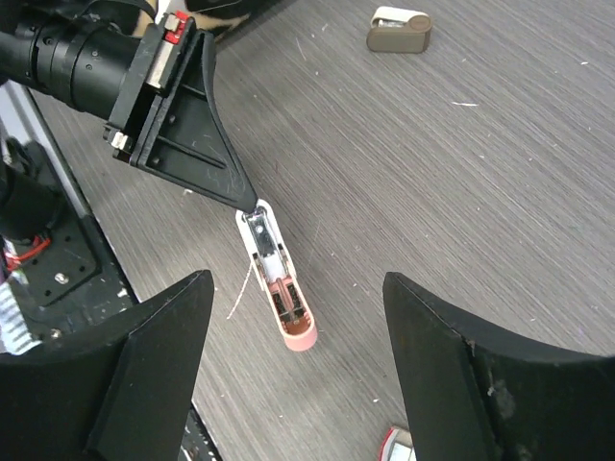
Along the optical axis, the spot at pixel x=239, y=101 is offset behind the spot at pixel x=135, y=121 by 7.3in.
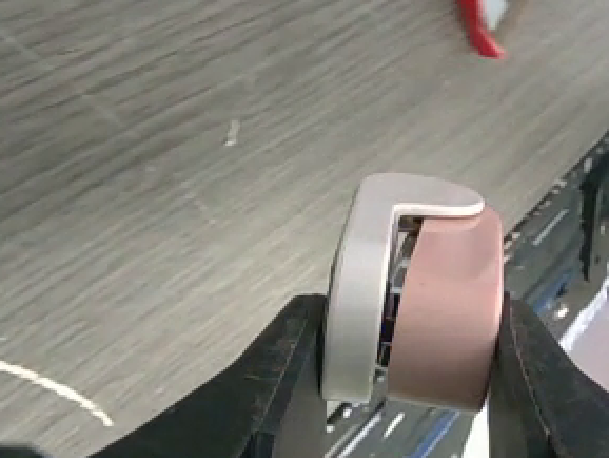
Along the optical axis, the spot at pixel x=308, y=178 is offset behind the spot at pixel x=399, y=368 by 4.0in.
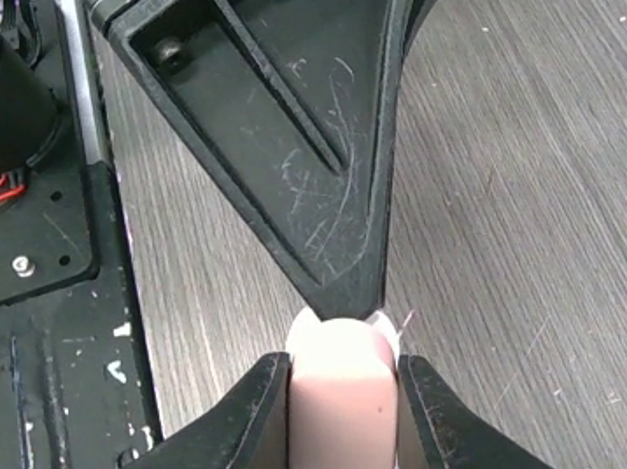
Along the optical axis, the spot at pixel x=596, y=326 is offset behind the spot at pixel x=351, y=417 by 6.7in.
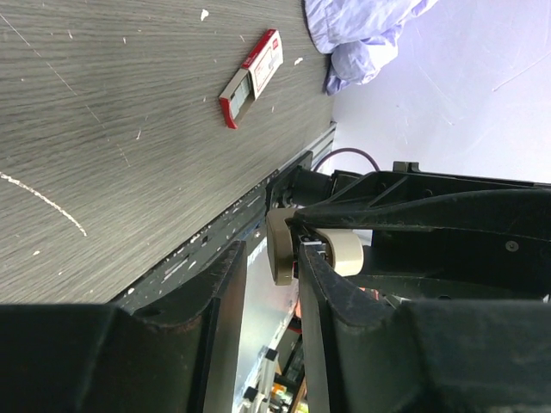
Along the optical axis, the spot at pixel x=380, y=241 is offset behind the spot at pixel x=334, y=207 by 1.6in.
